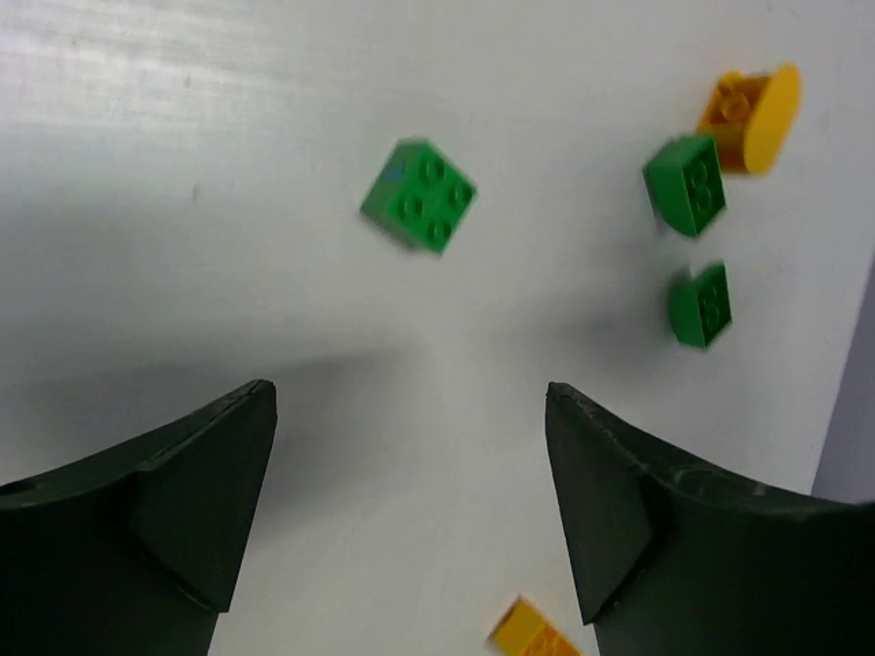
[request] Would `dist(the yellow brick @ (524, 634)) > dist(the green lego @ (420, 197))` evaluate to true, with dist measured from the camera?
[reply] yes
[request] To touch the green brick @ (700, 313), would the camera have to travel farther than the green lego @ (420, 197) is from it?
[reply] yes
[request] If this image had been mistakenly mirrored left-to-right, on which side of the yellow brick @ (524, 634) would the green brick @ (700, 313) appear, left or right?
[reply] left
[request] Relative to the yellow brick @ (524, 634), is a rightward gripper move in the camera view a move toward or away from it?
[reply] toward
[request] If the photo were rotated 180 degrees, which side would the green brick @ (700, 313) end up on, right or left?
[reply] left
